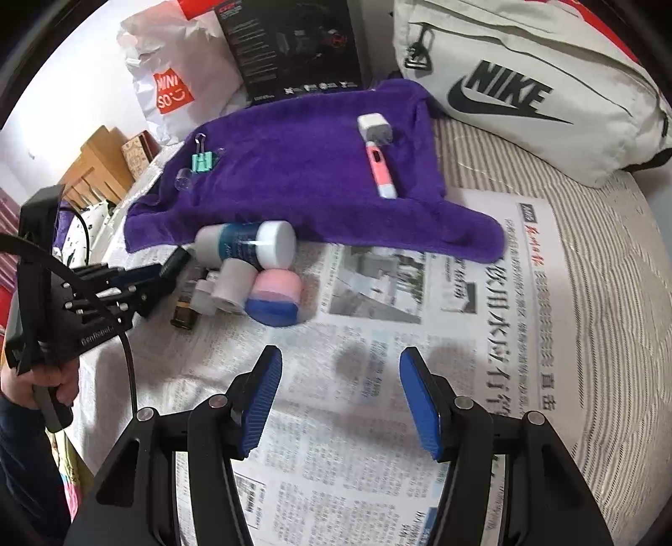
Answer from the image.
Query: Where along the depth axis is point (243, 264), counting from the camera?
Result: 17.3 cm.
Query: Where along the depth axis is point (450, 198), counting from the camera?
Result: 19.3 cm.
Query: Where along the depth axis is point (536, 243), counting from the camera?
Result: 15.4 cm.
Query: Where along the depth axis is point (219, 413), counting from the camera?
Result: 6.8 cm.
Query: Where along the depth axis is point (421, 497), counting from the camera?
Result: 10.3 cm.
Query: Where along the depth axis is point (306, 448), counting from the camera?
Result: 12.6 cm.
